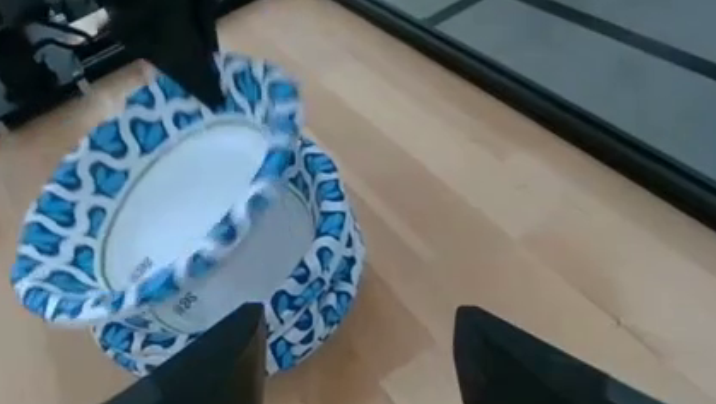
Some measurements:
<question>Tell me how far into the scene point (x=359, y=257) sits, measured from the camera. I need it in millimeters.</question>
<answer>347 millimeters.</answer>
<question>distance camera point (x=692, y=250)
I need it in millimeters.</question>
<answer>388 millimeters.</answer>
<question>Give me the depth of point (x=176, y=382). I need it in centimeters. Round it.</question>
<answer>7 centimeters.</answer>
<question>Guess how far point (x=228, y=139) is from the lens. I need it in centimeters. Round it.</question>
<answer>37 centimeters.</answer>
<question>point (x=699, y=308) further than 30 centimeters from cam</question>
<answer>Yes.</answer>
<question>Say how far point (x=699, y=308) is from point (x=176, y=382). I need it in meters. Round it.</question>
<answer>0.38 meters.</answer>
